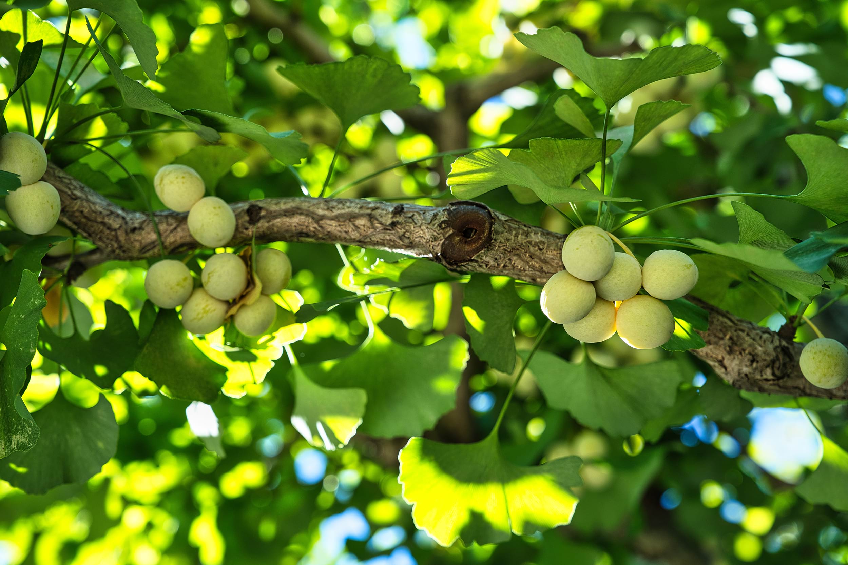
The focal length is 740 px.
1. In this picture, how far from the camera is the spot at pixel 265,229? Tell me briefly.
Depth: 0.371 m.
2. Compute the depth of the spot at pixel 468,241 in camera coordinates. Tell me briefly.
Approximately 0.336 m.
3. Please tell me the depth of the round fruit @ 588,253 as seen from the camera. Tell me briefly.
The round fruit @ 588,253 sits about 0.304 m away.
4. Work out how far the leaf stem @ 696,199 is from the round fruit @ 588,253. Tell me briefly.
Just about 0.050 m.
